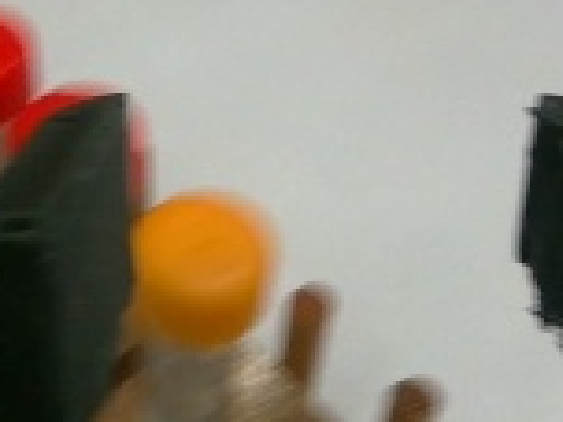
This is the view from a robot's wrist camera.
Operator: Depth ordering question: the spot at pixel 38,268 in front of the spot at pixel 98,120 relative to the camera? Write 1 for yes and 0 for no.
Robot: 1
Operator: If you measured from the camera, how much farther would the spot at pixel 438,157 be than the spot at pixel 75,309?
Robot: Around 9.2 inches
Operator: What's the camera's distance to the spot at pixel 279,220?
Robot: Around 11.2 inches
Operator: Guess how far the spot at pixel 253,175 is from the lens.
Robot: Around 11.7 inches
Operator: distance the spot at pixel 98,120 and the spot at pixel 75,309
Robot: Around 1.0 inches
Operator: Tell me the distance from the viewpoint to the spot at pixel 416,138.
Robot: Around 12.5 inches
